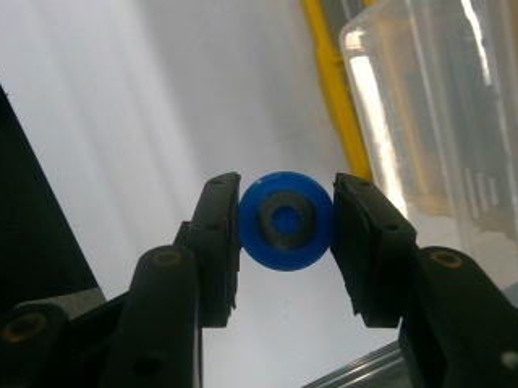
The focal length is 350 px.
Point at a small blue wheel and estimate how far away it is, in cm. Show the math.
Position in the image: (285, 206)
Endpoints: (286, 172), (286, 270)
Apparent span = 270 − 172 = 98 px
Actual span ≈ 2.9 cm
Distance from the camera = focal length × actual span / apparent span = 350 × 2.9 / 98 = 10.4 cm
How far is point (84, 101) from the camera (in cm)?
32.4
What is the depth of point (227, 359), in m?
0.393
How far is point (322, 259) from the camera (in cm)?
39.5
